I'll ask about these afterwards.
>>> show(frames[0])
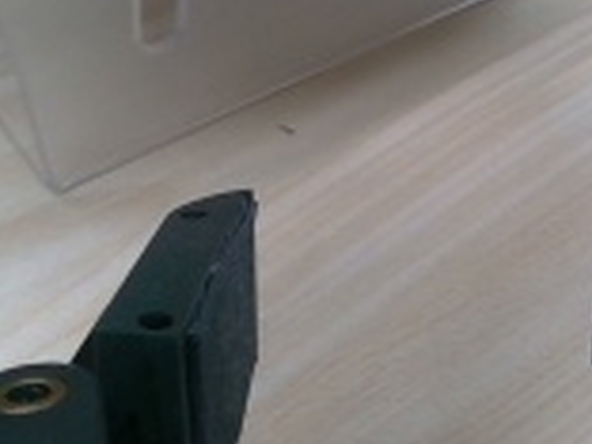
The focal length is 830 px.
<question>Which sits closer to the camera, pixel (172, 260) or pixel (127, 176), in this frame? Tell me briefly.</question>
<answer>Pixel (172, 260), it seems.</answer>
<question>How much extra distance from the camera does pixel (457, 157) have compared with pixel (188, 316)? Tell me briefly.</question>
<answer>11.1 cm farther.</answer>
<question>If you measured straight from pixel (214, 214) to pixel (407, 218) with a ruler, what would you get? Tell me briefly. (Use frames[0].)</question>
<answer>Straight line: 8.3 cm.</answer>
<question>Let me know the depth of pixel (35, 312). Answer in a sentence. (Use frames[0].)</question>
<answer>It's about 16.1 cm away.</answer>
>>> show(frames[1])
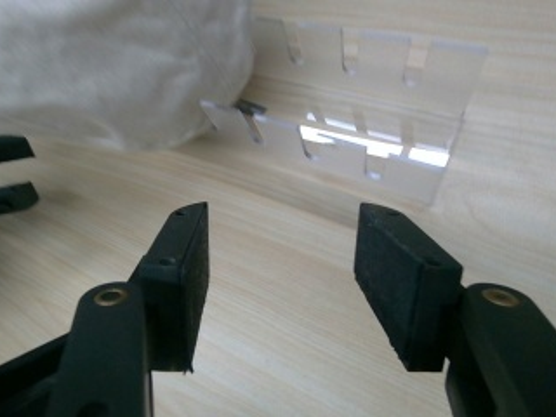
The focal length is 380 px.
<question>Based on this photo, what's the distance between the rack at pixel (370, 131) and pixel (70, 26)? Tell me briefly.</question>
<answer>approx 19.7 cm</answer>
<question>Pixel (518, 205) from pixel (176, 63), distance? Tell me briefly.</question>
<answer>About 21.8 cm.</answer>
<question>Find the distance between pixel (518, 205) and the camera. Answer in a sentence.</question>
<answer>I'd say 23.7 cm.</answer>
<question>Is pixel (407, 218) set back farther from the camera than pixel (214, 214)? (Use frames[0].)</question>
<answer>Yes.</answer>
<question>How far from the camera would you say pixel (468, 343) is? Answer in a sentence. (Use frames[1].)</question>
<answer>It's 6.9 cm away.</answer>
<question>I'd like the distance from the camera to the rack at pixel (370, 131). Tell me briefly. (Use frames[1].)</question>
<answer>About 27.5 cm.</answer>
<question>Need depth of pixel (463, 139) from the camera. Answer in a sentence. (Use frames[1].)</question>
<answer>It's roughly 25.7 cm from the lens.</answer>
